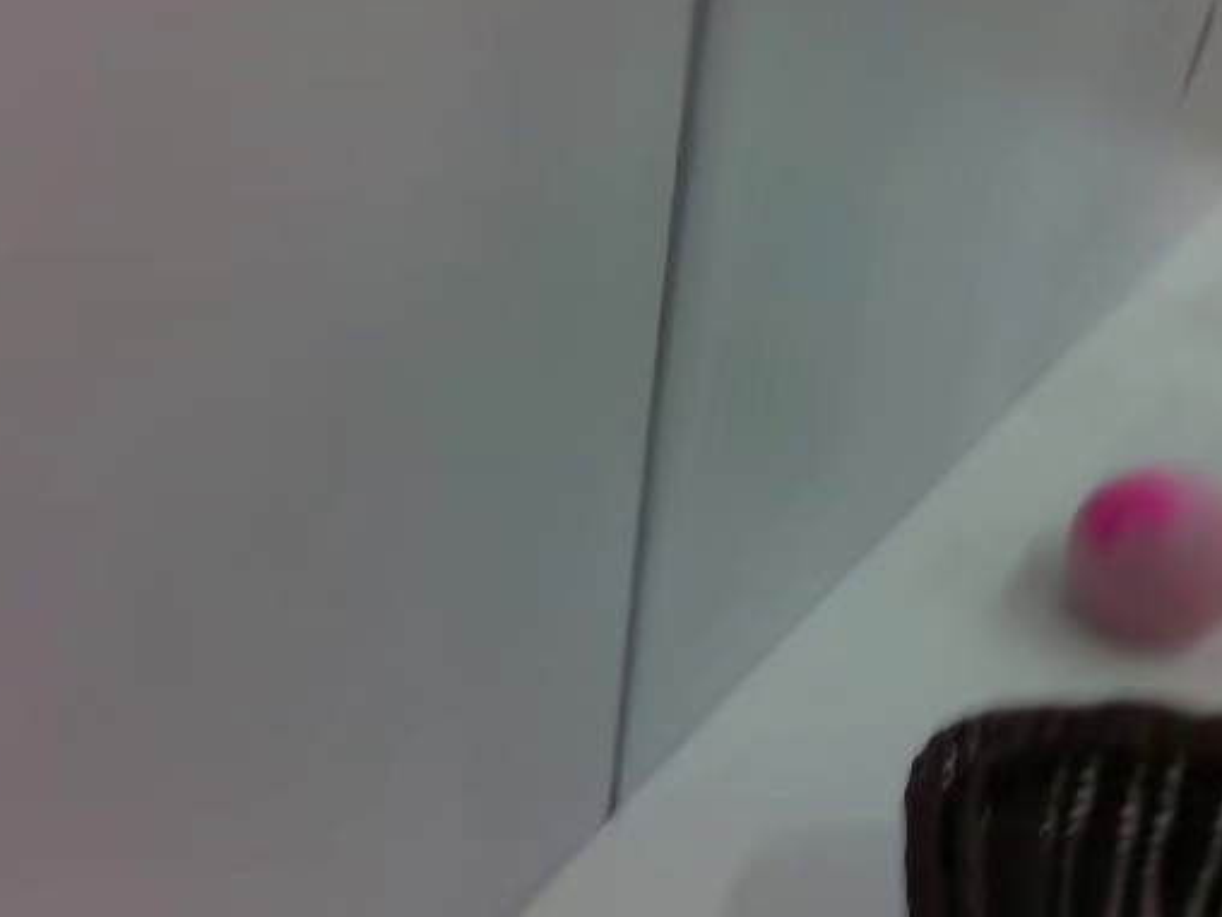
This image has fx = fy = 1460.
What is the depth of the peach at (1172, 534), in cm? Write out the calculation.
Actual size ≈ 6.6 cm
Opposite edges: (1119, 640), (1202, 475)
Size in pixels = √((1202 − 1119)² + (640 − 475)²) = 185 px
Depth = focal length × actual size / size in pixels = 1460 × 6.6 / 185 = 52.1 cm
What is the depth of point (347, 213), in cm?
23.0
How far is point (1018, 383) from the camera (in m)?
0.636
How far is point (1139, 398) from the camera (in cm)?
66.5
